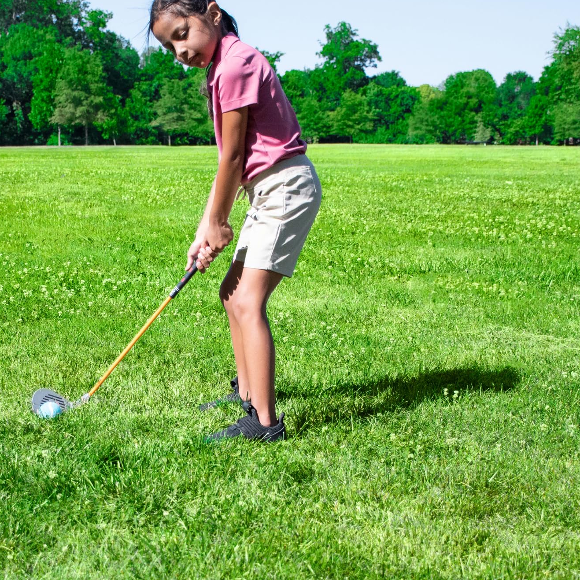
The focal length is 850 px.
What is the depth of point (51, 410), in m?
4.453
